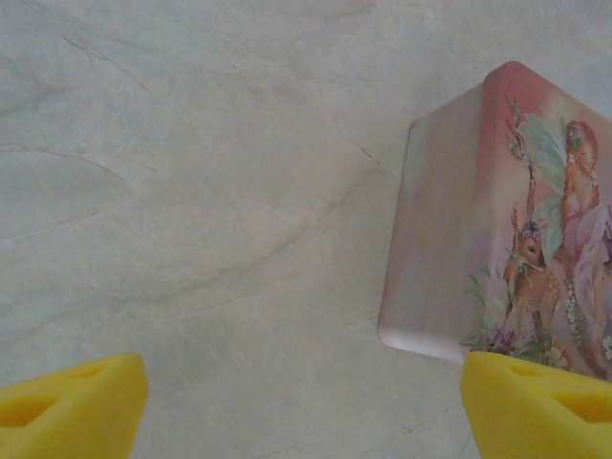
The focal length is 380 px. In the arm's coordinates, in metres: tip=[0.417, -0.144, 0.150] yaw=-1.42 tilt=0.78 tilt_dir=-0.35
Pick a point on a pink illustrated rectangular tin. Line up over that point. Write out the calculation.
Pink illustrated rectangular tin: pixel (445, 249)
Going straight down, the gripper lands at: (202, 338)
Offset right in the picture ~ 0.122 m
Offset up in the picture ~ 0.047 m
Picture right, in the arm's axes = (cos(yaw), sin(yaw)) = (cos(-1.42), sin(-1.42)) = (0.150, -0.989)
Picture up, in the arm's axes = (-sin(yaw), cos(yaw)) = (0.989, 0.150)
Move = offset right * picture right + offset up * picture up = 0.122 * (0.150, -0.989) + 0.047 * (0.989, 0.150) = (0.065, -0.114) m
New position = tip + move = (0.417, -0.144) + (0.065, -0.114) = (0.482, -0.258) m
Length of the move = sqrt(0.065**2 + (-0.114)**2) = 0.131 m
Lined up already (within 0.02 m)? 0.131 >= 0.02, so no
